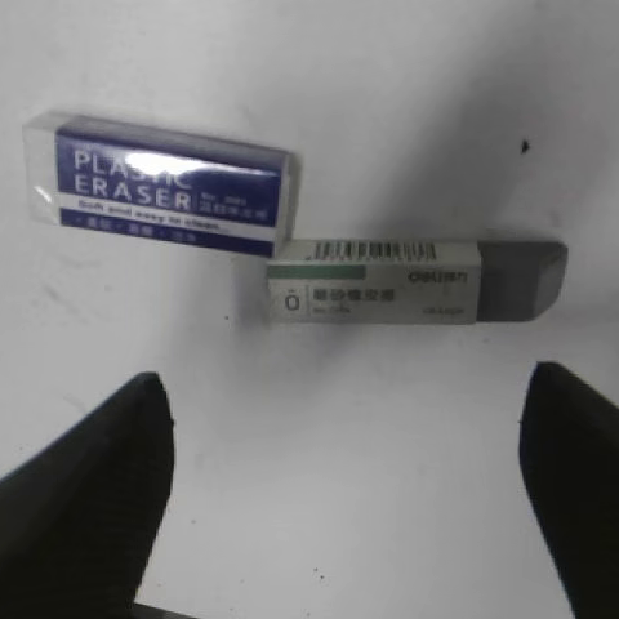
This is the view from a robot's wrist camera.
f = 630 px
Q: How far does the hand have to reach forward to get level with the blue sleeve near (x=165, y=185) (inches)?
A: 0.9 inches
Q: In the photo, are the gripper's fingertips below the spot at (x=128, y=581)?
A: no
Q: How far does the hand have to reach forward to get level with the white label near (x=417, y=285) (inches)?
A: 1.0 inches
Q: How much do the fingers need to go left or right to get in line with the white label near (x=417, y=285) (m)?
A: 0.016 metres to the right
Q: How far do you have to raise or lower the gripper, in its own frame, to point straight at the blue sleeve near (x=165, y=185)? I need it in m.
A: 0.039 metres up
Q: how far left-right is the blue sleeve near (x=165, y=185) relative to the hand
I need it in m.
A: 0.036 metres to the left
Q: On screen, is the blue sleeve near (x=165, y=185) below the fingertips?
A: no
